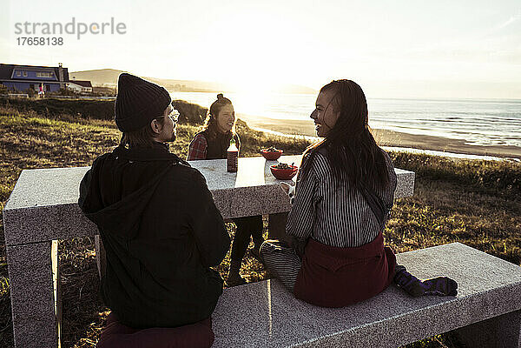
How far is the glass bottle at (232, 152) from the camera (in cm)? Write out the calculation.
Edge pixels: (233, 136), (232, 172)
True size ≈ 28.2 cm
Size in the image = √((233 − 232)² + (172 − 136)²) = 36 px
Focal length ≈ 420 px
Depth = focal length × true size ÷ size in the image = 420 × 28.2 ÷ 36 = 329.0 cm
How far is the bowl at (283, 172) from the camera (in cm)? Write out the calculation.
Edge pixels: (269, 169), (298, 169)
True size ≈ 20.6 cm
Size in the image = 298 − 269 = 29 px
Depth = focal length × true size ÷ size in the image = 420 × 20.6 ÷ 29 = 298.3 cm
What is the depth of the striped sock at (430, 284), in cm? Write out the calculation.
Edge pixels: (393, 276), (457, 293)
True size ≈ 37.1 cm
Size in the image = √((457 − 393)² + (293 − 276)²) = 66 px
Depth = focal length × true size ÷ size in the image = 420 × 37.1 ÷ 66 = 236.1 cm
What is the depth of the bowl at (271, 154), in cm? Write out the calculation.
Edge pixels: (260, 153), (282, 154)
True size ≈ 20.3 cm
Size in the image = √((282 − 260)² + (154 − 153)²) = 22 px
Depth = focal length × true size ÷ size in the image = 420 × 20.3 ÷ 22 = 387.5 cm
